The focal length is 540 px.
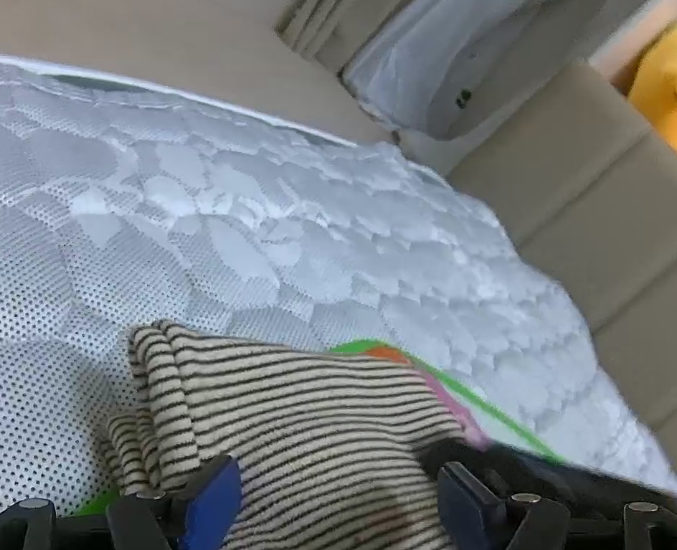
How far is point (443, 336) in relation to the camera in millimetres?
418

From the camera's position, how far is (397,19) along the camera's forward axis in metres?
1.409

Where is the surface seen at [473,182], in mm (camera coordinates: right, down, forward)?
(232, -164, 904)

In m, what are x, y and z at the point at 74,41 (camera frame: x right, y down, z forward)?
(-0.363, -0.337, 0.636)

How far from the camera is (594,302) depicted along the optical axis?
2.578 ft

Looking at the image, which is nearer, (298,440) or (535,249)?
(298,440)

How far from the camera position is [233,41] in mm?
1099

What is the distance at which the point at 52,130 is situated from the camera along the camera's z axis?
0.894 feet

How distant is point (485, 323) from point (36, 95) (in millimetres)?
428

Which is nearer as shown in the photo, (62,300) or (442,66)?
(62,300)

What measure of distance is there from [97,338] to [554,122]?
0.833 metres

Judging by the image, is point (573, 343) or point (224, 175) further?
point (573, 343)

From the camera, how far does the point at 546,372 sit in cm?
53.8

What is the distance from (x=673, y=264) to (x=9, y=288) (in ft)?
2.771

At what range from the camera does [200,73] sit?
846mm

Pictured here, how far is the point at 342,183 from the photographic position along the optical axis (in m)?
0.503

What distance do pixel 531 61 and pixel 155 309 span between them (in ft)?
4.765

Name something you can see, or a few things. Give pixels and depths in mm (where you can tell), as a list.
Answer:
- folded black-and-cream striped garment (306, 437)
- beige padded headboard (657, 272): 735 mm
